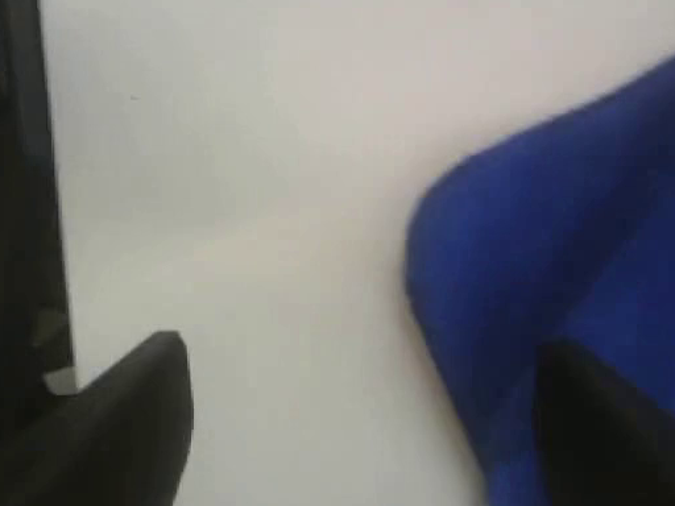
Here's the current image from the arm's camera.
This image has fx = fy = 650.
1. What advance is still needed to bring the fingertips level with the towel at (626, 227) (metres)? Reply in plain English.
The remaining forward travel before the fingers are even with the towel at (626, 227) is 0.066 meters.
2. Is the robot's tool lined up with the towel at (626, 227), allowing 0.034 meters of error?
Nope
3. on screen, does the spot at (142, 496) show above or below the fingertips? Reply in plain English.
The spot at (142, 496) appears below the fingertips in the photo.
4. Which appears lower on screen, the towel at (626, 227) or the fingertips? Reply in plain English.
In the camera image, the fingertips appear lower than the towel at (626, 227).
